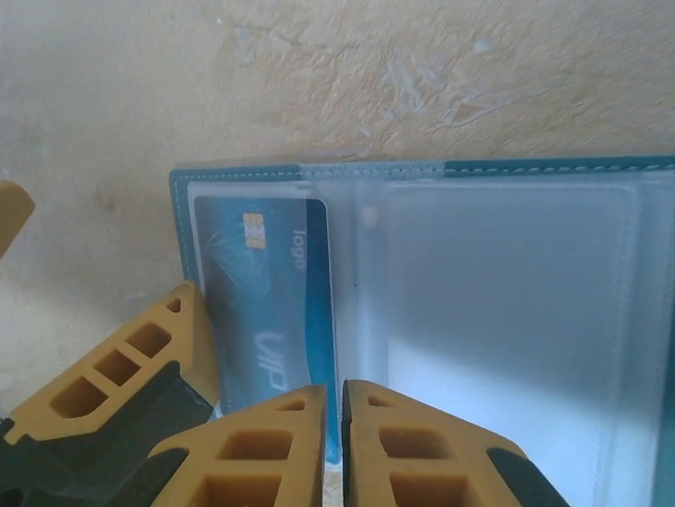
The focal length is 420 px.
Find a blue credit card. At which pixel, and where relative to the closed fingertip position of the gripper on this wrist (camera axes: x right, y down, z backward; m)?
(269,307), offset (-0.023, -0.015, -0.047)

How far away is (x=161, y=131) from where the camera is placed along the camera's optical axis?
0.15 meters

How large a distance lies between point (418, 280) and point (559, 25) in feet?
0.22

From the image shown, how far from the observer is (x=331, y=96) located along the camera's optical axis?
0.12 metres

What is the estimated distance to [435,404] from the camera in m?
0.12

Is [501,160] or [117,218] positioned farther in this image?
[117,218]

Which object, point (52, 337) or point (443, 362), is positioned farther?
point (52, 337)

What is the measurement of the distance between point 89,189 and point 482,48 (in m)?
0.17

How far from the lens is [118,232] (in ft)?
0.59

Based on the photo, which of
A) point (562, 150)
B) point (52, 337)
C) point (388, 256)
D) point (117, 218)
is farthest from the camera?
point (52, 337)

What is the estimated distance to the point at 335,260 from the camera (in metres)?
0.13

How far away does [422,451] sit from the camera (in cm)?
7.4

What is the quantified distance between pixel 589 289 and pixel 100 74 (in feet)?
0.59

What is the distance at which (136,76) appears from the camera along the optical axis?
0.15 meters

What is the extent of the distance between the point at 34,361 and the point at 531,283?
295 millimetres

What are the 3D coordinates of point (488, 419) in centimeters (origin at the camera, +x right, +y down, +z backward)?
(4.4, 4.8, -11.7)

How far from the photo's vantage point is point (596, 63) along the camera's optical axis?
3.34 inches

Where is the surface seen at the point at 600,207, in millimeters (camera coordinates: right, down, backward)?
(58, -10, -90)
